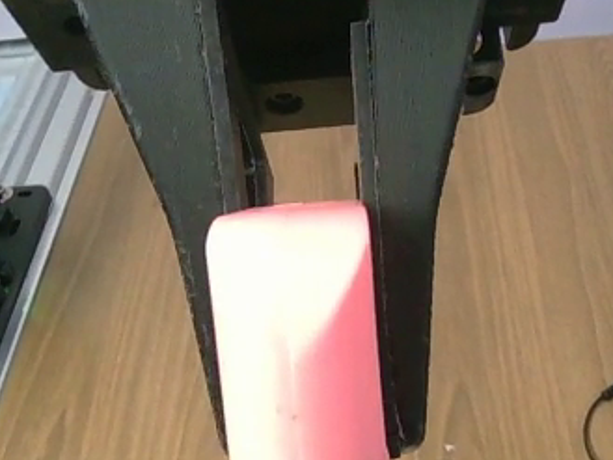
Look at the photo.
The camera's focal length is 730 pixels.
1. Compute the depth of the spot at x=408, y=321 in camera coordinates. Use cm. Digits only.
10.2
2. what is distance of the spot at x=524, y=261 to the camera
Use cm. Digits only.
44.5
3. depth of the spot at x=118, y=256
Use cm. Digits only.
49.5
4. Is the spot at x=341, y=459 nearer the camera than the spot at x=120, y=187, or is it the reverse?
spot at x=341, y=459
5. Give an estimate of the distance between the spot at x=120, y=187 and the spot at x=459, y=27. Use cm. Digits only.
47.2
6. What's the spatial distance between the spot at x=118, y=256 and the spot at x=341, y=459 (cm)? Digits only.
44.4
